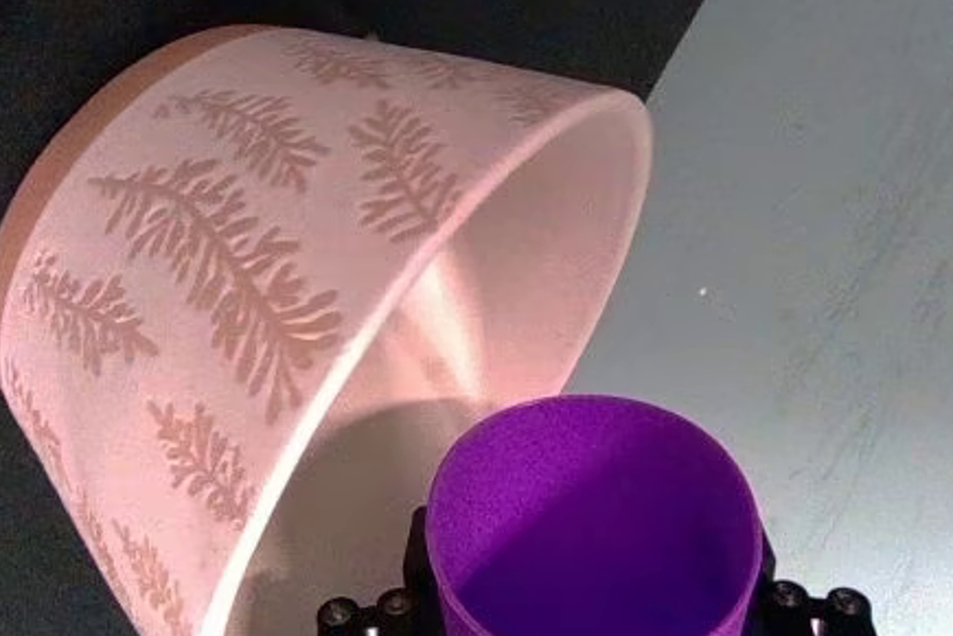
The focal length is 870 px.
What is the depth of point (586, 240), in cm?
20.8
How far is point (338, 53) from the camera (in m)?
0.152
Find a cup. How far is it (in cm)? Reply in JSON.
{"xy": [299, 251], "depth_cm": 11.5}
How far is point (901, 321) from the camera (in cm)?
66.9
